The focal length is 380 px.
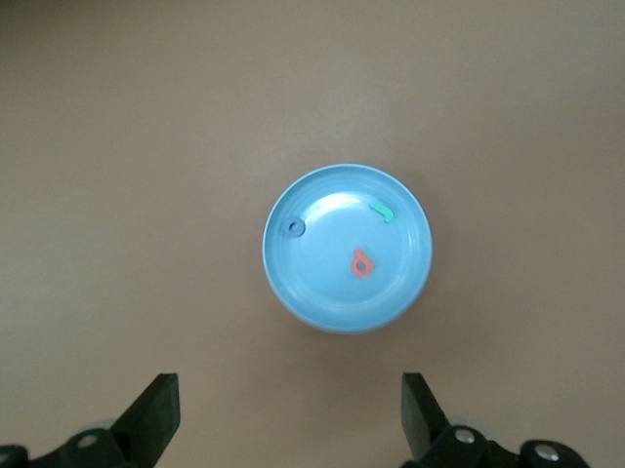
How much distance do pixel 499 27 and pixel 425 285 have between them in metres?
0.32

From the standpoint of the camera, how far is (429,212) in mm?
462

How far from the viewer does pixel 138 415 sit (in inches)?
4.59

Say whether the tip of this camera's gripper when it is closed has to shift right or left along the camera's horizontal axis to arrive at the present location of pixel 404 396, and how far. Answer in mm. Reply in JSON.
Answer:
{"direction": "right", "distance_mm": 44}

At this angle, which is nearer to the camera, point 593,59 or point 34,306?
point 593,59

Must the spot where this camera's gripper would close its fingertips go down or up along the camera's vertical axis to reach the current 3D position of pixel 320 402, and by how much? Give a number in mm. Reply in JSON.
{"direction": "down", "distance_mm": 150}

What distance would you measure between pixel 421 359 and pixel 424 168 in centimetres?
23.8

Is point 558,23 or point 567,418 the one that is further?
point 567,418

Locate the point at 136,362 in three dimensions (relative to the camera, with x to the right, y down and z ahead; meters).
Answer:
(-0.238, 0.165, 0.499)

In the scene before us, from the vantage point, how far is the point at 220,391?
49.5cm

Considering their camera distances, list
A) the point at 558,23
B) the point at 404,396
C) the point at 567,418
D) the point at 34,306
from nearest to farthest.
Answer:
the point at 404,396, the point at 558,23, the point at 567,418, the point at 34,306

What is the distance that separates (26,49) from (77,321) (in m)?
0.35

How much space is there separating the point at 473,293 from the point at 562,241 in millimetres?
123

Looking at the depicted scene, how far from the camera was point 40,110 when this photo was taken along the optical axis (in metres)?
0.48

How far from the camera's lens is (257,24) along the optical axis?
45.6cm

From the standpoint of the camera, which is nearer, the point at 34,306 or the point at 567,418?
the point at 567,418

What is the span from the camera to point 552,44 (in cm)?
43.8

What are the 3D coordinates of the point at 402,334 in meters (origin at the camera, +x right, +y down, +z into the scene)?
(0.110, 0.122, 0.475)

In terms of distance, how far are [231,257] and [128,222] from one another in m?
0.14

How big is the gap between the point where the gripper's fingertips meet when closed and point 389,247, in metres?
0.32

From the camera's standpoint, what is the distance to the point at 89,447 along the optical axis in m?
0.10

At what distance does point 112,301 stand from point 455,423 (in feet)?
1.56

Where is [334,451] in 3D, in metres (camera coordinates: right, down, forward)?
(0.025, 0.280, 0.491)

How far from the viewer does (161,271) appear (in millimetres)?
487

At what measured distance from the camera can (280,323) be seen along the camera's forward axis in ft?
1.58

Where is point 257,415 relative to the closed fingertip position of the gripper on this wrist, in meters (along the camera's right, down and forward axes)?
(-0.066, 0.171, 0.330)

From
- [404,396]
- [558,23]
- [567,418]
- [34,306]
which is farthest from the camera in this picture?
[34,306]
